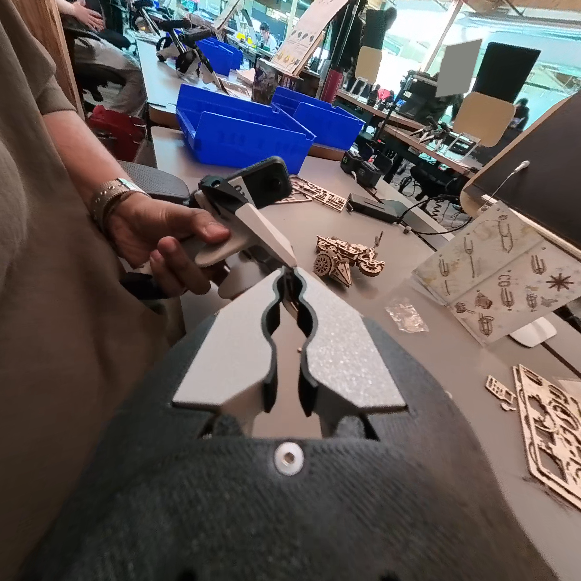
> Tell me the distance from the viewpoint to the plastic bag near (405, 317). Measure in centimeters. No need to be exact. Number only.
38
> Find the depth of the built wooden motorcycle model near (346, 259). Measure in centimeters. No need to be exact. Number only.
38
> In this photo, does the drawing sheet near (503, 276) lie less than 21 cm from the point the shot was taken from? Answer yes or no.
No
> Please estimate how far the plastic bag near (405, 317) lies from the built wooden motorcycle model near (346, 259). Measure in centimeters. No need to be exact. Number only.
13
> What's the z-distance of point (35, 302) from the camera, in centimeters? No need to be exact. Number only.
15
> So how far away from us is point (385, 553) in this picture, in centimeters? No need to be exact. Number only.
4
